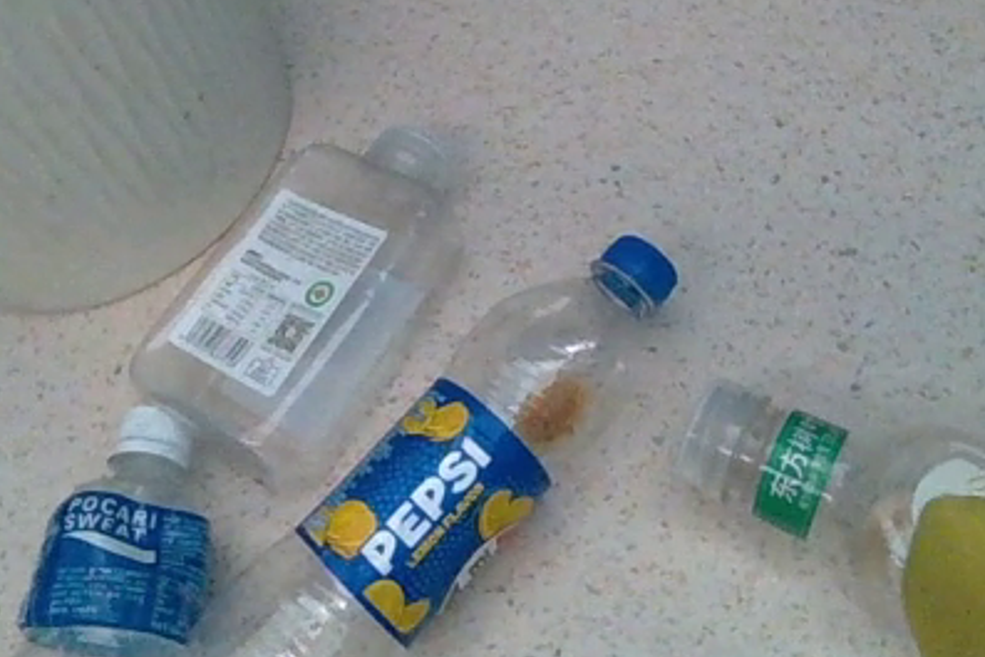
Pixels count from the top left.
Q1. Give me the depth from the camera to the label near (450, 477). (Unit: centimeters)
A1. 33.2 centimeters

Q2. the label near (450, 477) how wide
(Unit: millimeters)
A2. 53 millimeters

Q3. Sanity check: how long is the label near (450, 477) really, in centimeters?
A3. 7.4 centimeters

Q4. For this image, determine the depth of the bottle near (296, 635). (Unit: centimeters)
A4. 31.8 centimeters

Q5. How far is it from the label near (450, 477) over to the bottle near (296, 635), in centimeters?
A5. 7.2 centimeters

